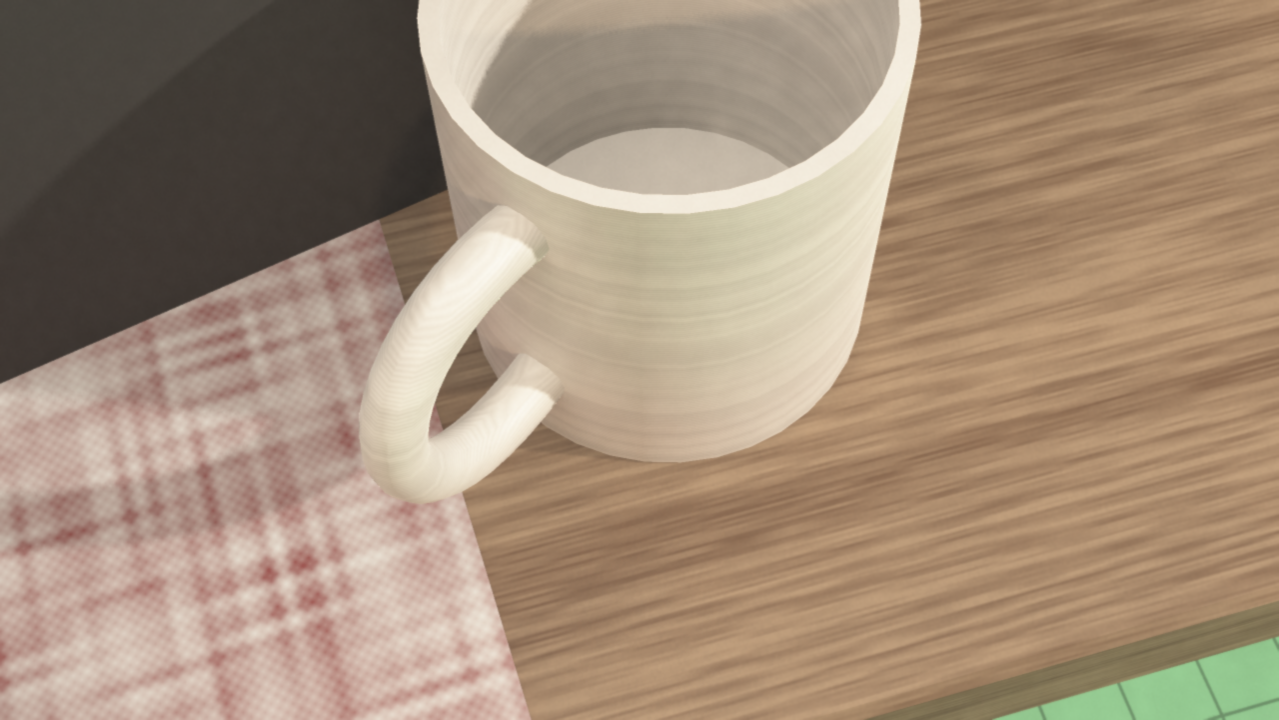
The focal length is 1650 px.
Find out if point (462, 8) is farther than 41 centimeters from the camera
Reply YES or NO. NO.
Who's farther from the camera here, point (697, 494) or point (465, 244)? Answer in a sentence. That would be point (697, 494).
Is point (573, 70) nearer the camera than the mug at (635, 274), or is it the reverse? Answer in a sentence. The mug at (635, 274) is closest.
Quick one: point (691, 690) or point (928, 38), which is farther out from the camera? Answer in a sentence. It's point (928, 38).
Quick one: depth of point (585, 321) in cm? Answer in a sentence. It's about 25.1 centimeters away.
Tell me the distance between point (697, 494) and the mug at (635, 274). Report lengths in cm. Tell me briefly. 6.4 centimeters
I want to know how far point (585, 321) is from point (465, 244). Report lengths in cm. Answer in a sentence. It comes to 2.9 centimeters.
